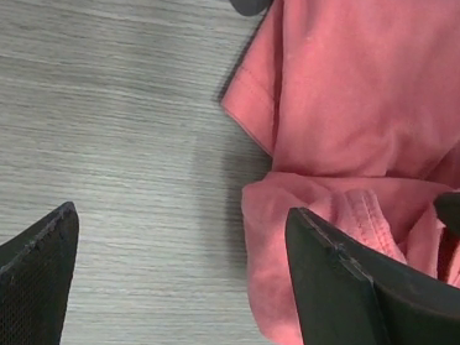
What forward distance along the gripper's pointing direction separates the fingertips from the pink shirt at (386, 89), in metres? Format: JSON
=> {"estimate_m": 0.104}
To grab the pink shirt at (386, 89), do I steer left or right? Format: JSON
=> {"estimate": "right"}
